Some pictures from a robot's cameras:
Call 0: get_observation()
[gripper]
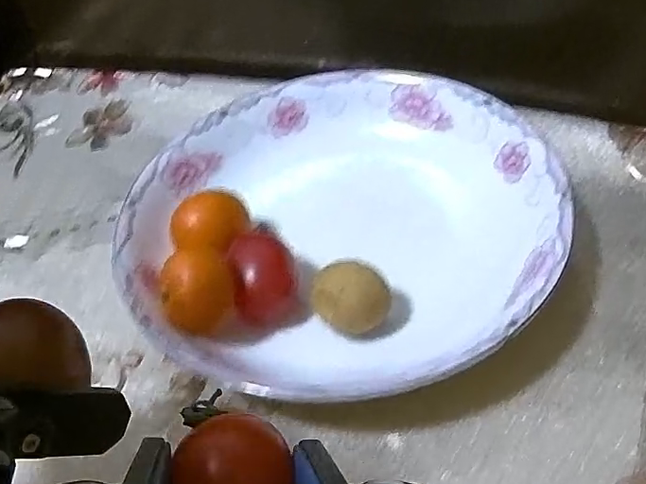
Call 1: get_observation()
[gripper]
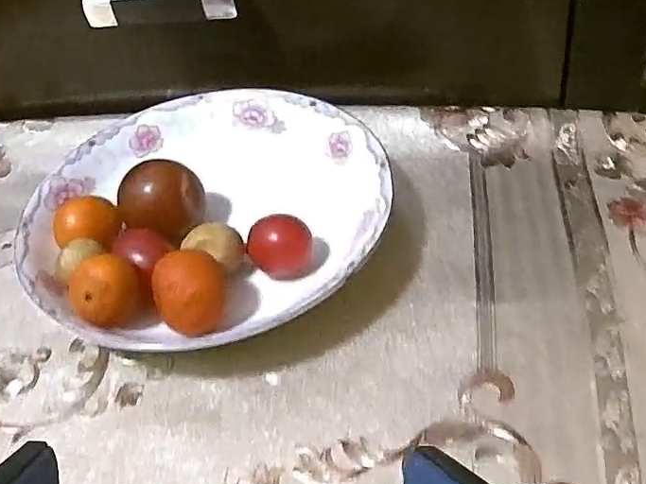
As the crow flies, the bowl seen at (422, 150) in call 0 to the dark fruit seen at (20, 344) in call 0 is 8 inches.
